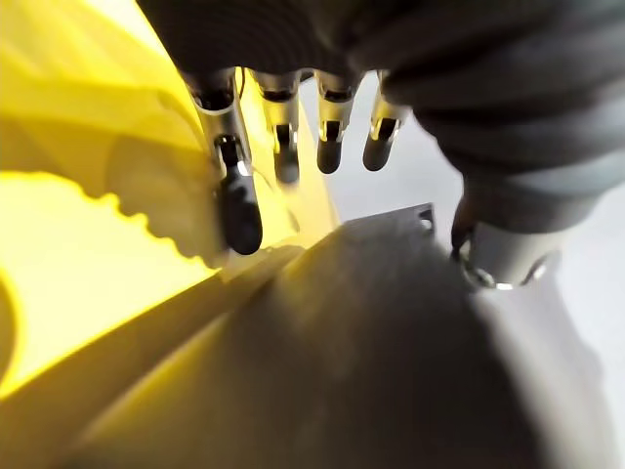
Input: Which one is more distant from the lens: the spot at (60, 226) or the spot at (201, 209)?
Options: the spot at (201, 209) | the spot at (60, 226)
Output: the spot at (201, 209)
Input: Which one is more distant from the lens: the spot at (301, 263) or the spot at (24, 379)?
Options: the spot at (24, 379) | the spot at (301, 263)
Output: the spot at (301, 263)
Input: Give me the depth of the spot at (392, 372).
Options: 5.2 cm | 10.7 cm
Output: 10.7 cm
Input: At what distance from the camera does the spot at (92, 23) appear?
Options: 2.0 cm | 9.4 cm | 4.3 cm
Output: 9.4 cm
